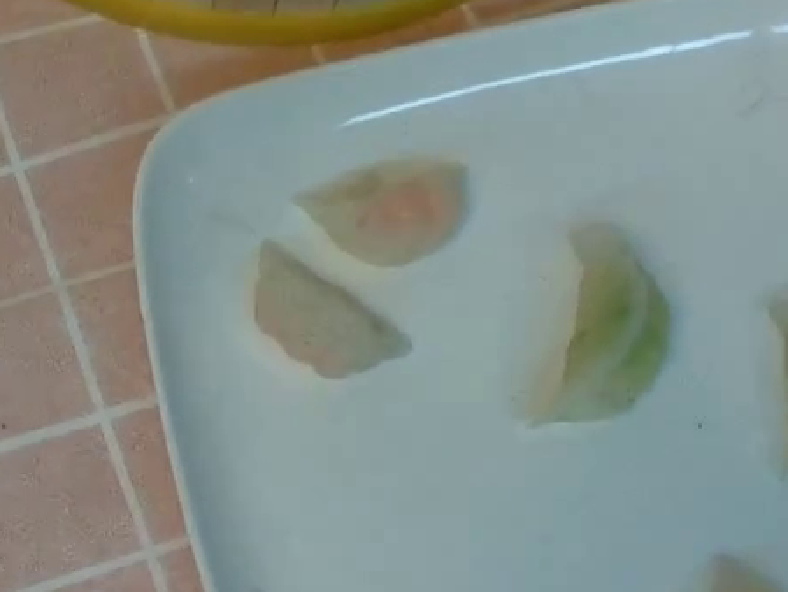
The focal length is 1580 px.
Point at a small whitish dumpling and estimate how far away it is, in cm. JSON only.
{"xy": [390, 206], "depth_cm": 44.3}
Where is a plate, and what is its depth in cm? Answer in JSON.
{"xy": [476, 548], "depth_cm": 41.6}
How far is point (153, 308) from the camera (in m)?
0.413
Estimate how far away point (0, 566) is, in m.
0.412
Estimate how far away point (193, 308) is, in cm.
42.6
